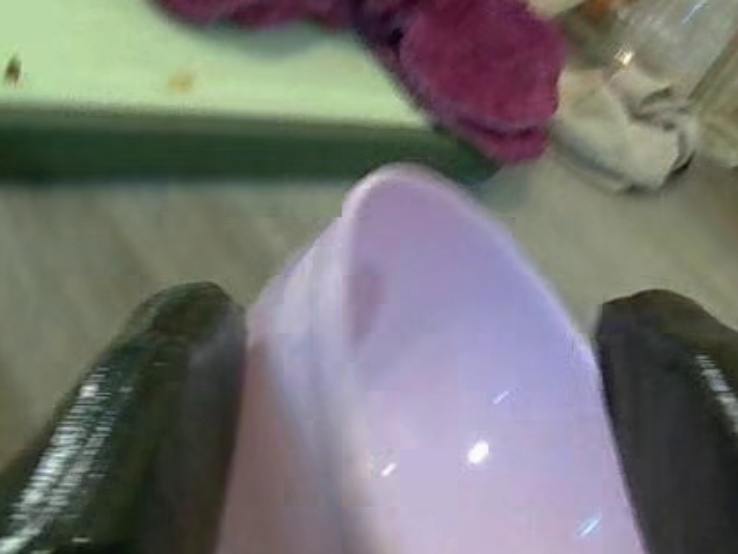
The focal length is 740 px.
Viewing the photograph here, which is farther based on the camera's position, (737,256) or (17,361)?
(737,256)

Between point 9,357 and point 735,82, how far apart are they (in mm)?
508

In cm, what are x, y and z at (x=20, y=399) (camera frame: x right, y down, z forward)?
(-8.6, 3.0, 18.5)

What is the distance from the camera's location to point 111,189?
0.242 metres

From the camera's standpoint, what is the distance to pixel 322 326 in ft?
0.311

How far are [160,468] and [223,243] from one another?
7.33 inches

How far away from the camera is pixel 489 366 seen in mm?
179

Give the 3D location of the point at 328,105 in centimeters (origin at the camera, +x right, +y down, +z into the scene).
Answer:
(-1.5, -6.6, 28.6)

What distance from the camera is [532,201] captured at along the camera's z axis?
34.4 centimetres

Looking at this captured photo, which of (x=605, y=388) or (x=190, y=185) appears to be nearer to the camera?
(x=605, y=388)

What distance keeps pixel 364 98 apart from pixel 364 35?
36 millimetres

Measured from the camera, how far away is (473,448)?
0.179 meters

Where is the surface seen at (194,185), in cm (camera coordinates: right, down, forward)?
(-6.0, -3.2, 25.8)

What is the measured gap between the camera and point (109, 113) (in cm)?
23.3

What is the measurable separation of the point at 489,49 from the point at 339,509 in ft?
0.923

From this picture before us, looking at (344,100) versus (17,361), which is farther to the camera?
(344,100)

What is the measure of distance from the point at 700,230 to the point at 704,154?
0.296 feet

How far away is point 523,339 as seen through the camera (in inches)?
7.02

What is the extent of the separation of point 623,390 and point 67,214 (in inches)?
7.41

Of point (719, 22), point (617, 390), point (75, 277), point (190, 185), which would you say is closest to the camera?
point (617, 390)

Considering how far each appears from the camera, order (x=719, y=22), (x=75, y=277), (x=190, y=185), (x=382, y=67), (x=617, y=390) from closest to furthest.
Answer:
(x=617, y=390), (x=75, y=277), (x=190, y=185), (x=382, y=67), (x=719, y=22)

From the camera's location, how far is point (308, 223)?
10.64 inches

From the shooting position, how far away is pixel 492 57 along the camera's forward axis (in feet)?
1.080
